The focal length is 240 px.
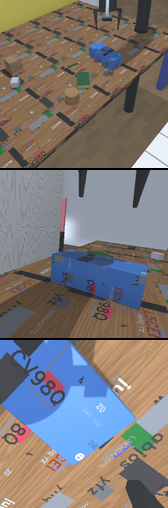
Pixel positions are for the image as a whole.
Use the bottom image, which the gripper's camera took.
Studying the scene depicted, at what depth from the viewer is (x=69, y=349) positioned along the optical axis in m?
0.193

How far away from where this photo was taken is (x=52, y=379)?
0.200 m

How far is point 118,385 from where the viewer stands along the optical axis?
27.8cm

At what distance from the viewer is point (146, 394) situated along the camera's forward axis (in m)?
0.289

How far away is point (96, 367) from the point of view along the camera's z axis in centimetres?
26.4

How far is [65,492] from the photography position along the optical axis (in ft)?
1.107

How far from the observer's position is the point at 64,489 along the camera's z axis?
1.097ft

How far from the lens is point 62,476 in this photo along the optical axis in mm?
323

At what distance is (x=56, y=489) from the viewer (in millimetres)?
332
